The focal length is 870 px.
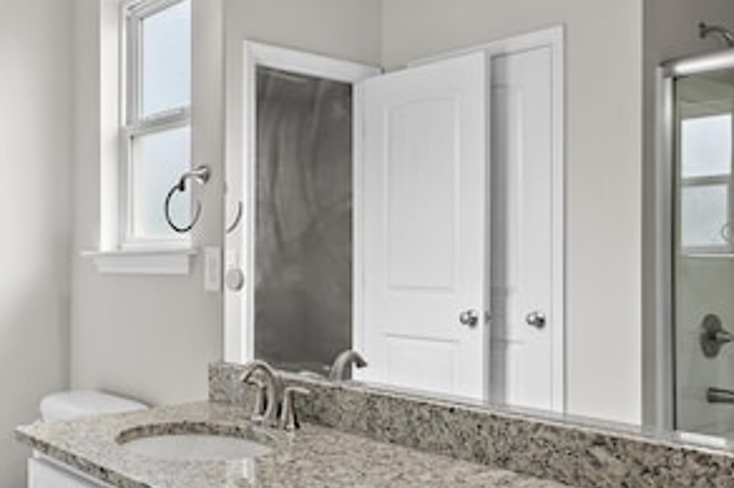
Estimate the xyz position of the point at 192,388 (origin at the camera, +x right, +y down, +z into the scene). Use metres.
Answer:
(-0.50, 0.42, 2.43)

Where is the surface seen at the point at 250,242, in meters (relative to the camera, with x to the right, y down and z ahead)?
(-0.30, 0.00, 2.20)

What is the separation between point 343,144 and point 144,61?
1.25 m

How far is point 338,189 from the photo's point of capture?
1.90m

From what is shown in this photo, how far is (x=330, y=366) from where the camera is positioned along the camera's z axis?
193 cm

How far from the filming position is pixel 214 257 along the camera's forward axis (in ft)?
7.64

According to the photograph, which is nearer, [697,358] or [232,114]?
[697,358]

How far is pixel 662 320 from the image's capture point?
135cm

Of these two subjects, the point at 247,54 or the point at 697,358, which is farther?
the point at 247,54

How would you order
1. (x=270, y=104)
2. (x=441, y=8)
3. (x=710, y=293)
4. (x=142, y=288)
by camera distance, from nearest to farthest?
(x=710, y=293), (x=441, y=8), (x=270, y=104), (x=142, y=288)

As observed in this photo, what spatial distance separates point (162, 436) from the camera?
6.23 ft

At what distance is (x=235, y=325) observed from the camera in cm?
225

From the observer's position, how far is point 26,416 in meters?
2.92

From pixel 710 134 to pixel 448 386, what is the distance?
26.1 inches

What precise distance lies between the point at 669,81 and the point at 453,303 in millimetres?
543

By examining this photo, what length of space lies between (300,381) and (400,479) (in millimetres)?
566

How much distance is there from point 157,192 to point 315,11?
962mm

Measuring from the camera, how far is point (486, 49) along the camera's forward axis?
157cm

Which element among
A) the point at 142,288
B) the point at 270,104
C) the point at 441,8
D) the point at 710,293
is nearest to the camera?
the point at 710,293

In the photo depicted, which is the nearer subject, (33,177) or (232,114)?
(232,114)

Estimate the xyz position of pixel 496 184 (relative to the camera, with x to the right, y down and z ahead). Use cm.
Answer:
(22, -10, 154)

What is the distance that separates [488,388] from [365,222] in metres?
0.44

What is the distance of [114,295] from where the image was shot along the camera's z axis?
9.22ft
